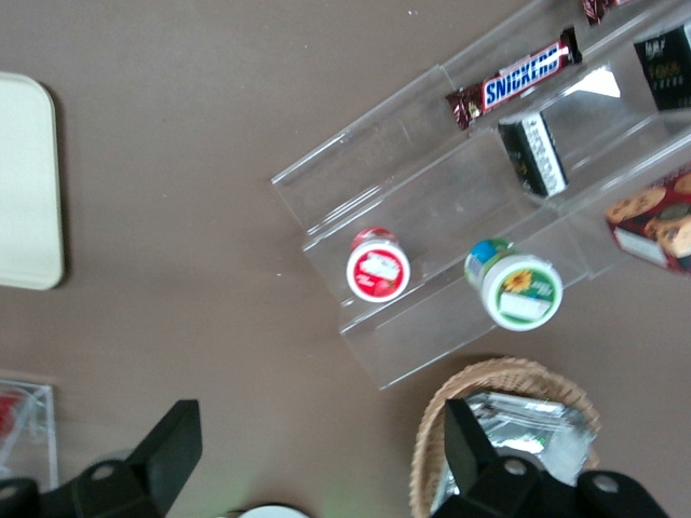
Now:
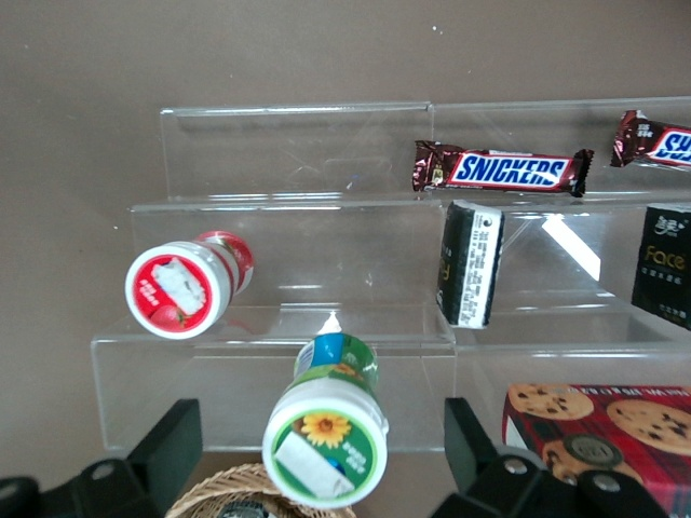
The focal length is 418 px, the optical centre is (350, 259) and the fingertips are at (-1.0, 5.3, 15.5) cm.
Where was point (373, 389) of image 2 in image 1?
[526, 252]
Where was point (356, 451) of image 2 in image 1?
[542, 284]
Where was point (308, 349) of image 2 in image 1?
[470, 259]
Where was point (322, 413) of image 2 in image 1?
[512, 274]
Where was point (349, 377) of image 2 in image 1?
[511, 253]
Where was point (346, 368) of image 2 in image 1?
[504, 251]
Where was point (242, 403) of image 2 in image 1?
[445, 318]
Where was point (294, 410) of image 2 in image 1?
[497, 282]
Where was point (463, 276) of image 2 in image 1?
[536, 164]
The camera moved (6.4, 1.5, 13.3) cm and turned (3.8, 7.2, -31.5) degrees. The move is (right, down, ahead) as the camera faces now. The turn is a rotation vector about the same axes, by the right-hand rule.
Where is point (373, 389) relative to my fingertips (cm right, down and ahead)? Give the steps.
Match in image 1: (526, 252)
Lens distortion: small
With the camera's turn undone = (526, 252) rotated by (-3.8, -7.2, 31.5) degrees = (442, 354)
Shift in x = 442 - 373 = 69 px
Pixels from centre = 442 - 350 = 92 px
Depth = (focal length * move right - pixels from centre * move ahead) / shift = (418 * 6.4 - 92 * 13.3) / 69 = (2675.2 - 1223.6) / 69 = 1451.6 / 69 = 21.0 cm
Right of the camera = (x - centre x) * depth / focal length = (373 - 350) * 21.0 / 418 = 1.2 cm
Down from the camera = (y - centre y) * depth / focal length = (389 - 259) * 21.0 / 418 = 6.5 cm
Offset = (right, down, depth) - fingertips = (1.2, 6.5, 21.0) - (-1.0, 5.3, 15.5) = (2.2, 1.2, 5.5) cm
Between the fingers? no
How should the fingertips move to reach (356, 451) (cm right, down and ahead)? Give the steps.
Match in image 1: (542, 284)
Lens distortion: small
With the camera's turn undone = (542, 284) rotated by (-3.8, -7.2, 31.5) degrees = (439, 389)
Shift in x = 439 - 356 = 83 px
Pixels from centre = 439 - 350 = 89 px
Depth = (focal length * move right - pixels from centre * move ahead) / shift = (418 * 6.4 - 89 * 13.3) / 83 = (2675.2 - 1183.7) / 83 = 1491.5 / 83 = 18.0 cm
Right of the camera = (x - centre x) * depth / focal length = (356 - 350) * 18.0 / 418 = 0.3 cm
Down from the camera = (y - centre y) * depth / focal length = (451 - 259) * 18.0 / 418 = 8.3 cm
Offset = (right, down, depth) - fingertips = (0.3, 8.3, 18.0) - (-1.0, 5.3, 15.5) = (1.3, 3.0, 2.5) cm
Between the fingers? no
